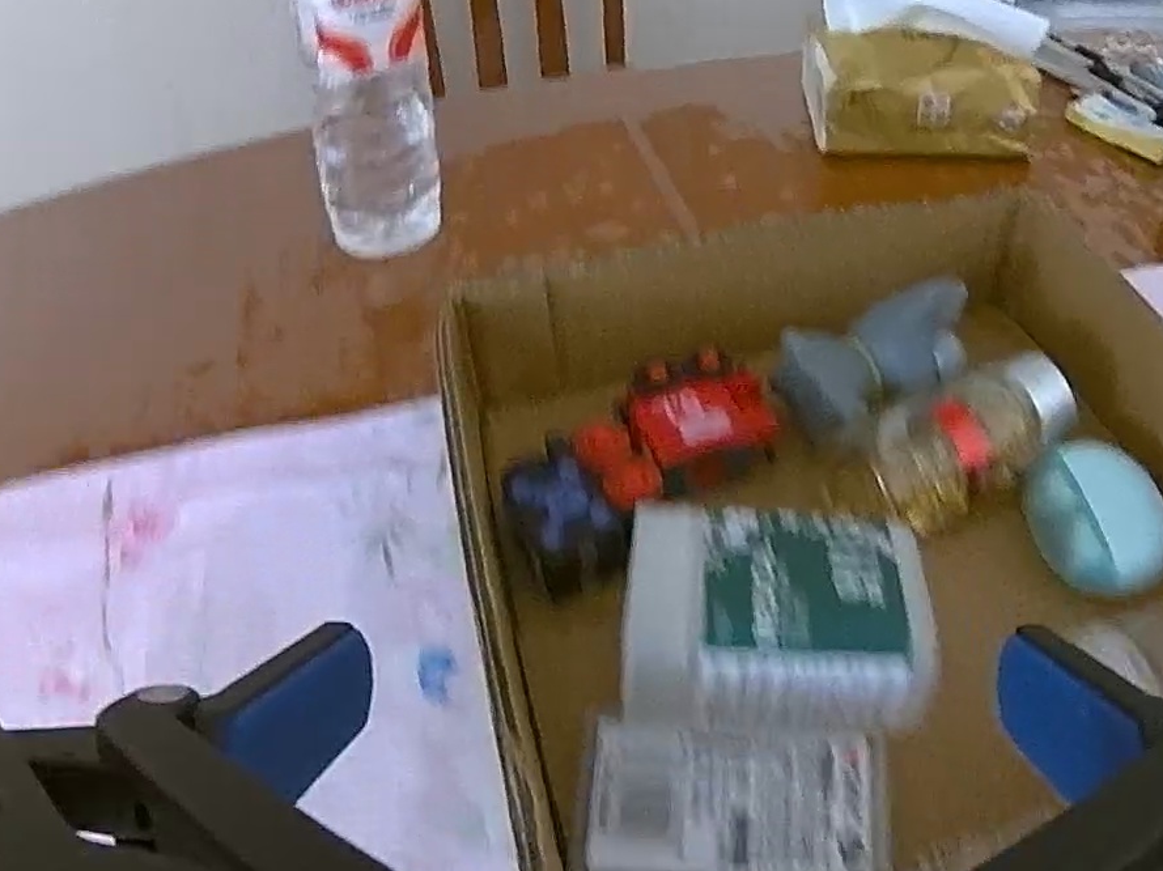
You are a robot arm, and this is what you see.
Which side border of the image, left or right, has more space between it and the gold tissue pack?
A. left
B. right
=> A
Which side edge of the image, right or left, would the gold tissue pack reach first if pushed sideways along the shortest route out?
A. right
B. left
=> A
